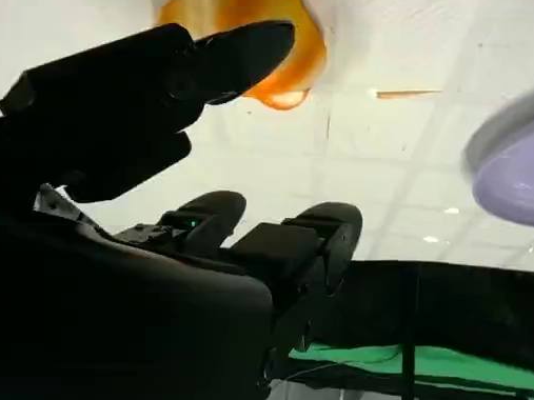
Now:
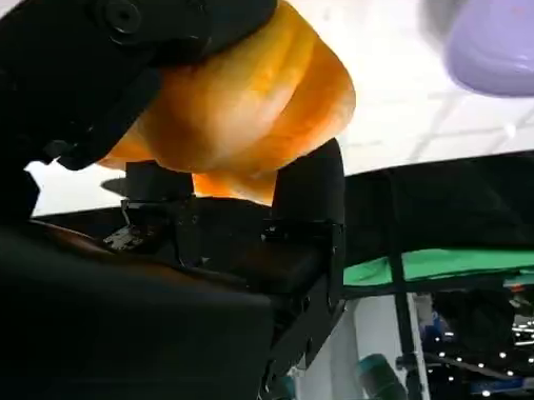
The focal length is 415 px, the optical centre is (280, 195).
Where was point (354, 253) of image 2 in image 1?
[371, 333]
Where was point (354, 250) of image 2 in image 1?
[372, 330]
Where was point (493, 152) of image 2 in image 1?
[507, 267]
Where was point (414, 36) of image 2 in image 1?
[456, 170]
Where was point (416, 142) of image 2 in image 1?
[444, 245]
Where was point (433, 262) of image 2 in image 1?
[443, 361]
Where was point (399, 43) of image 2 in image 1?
[445, 172]
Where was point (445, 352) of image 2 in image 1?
out of view
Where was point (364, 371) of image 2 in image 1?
out of view
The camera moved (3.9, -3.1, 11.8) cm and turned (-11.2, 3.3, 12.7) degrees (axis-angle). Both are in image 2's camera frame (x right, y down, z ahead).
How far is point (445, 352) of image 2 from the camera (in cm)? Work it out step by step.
Match in image 1: out of view, so can't triangulate
Depth by eye ≈ 563.6 cm
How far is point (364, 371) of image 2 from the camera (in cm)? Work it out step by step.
Match in image 1: out of view, so can't triangulate
Depth by eye ≈ 122.1 cm
